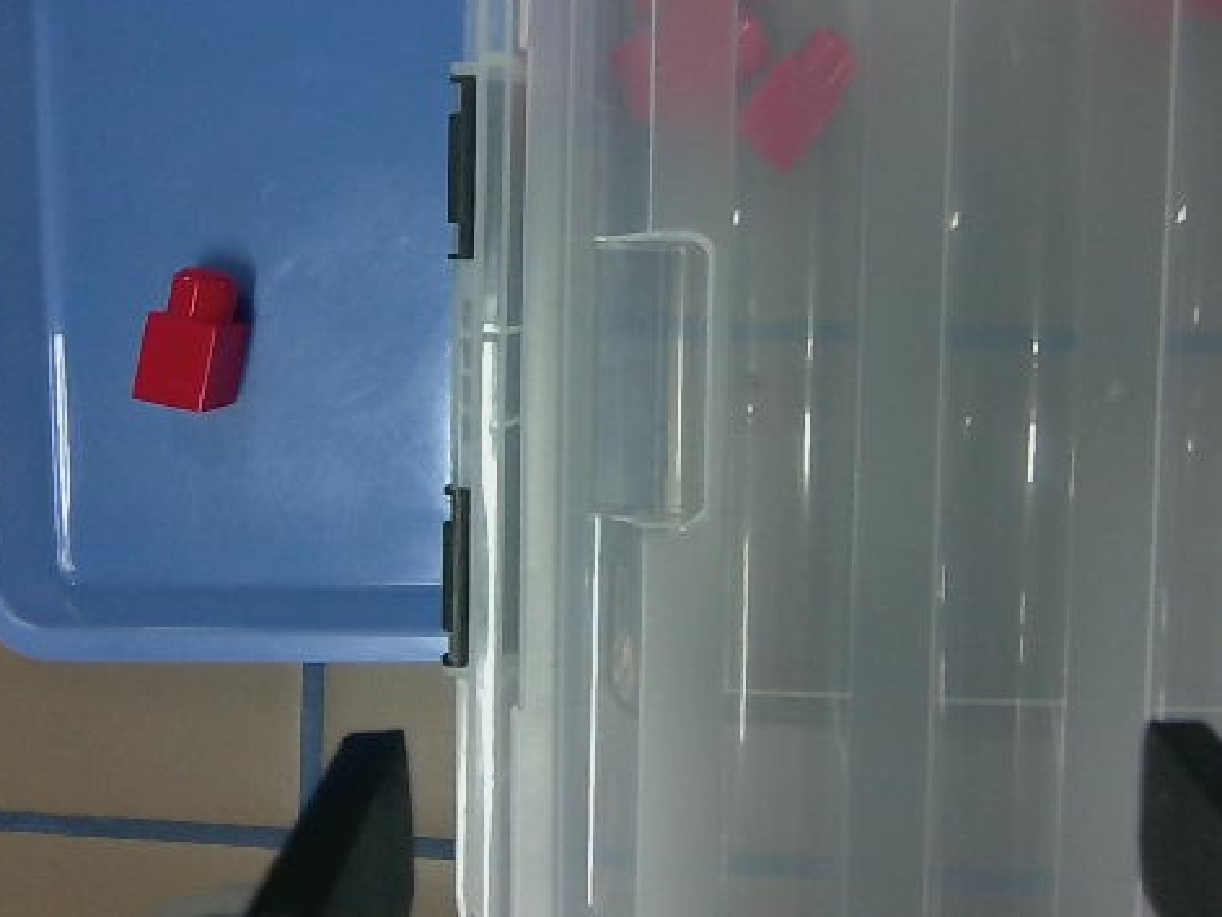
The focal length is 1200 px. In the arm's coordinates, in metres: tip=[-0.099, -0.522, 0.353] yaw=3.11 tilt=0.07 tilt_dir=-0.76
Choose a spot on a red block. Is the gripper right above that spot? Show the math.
Red block: at (192, 343)
Going straight down, the gripper lands at: (745, 404)
Error right in the image ≈ -0.226 m
Error up in the image ≈ 0.030 m
Image right, in the arm's axes = (cos(yaw), sin(yaw)) = (cos(3.11), sin(3.11)) = (-1.000, 0.032)
Image up, in the arm's axes = (-sin(yaw), cos(yaw)) = (-0.032, -1.000)
Move = error right · image right + error up · image up = -0.226 · (-1.000, 0.032) + 0.030 · (-0.032, -1.000) = (0.225, -0.037) m
New position = tip + move = (-0.099, -0.522) + (0.225, -0.037) = (0.126, -0.559) m
Length of the move = √(0.225² + (-0.037)²) = 0.228 m
Lined up (within 0.02 m)? 0.228 ≥ 0.02, so no
